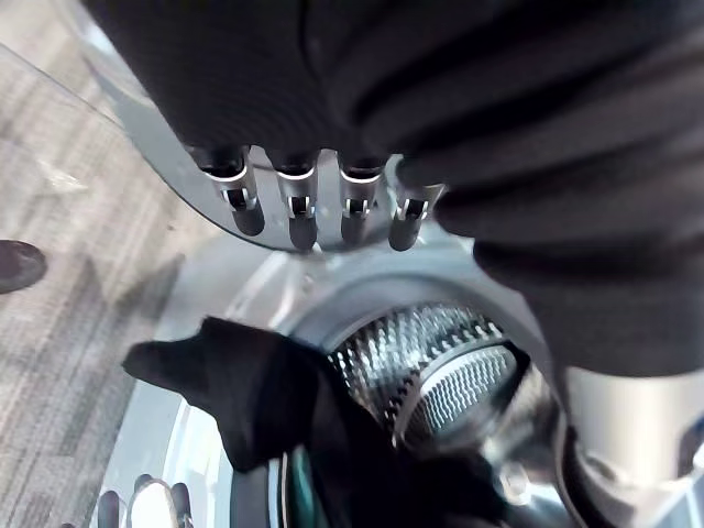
nearer of the point at x=191, y=151 and the point at x=160, y=228	the point at x=191, y=151
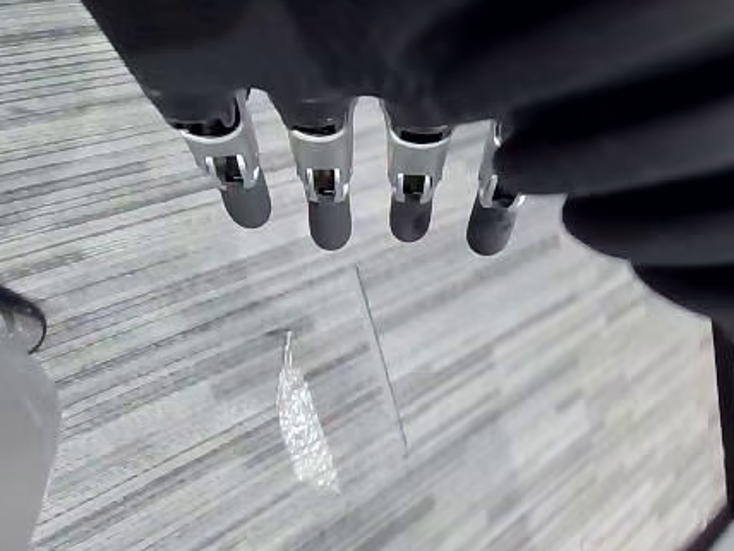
nearer of the point at x=486, y=340 and the point at x=174, y=488	the point at x=174, y=488
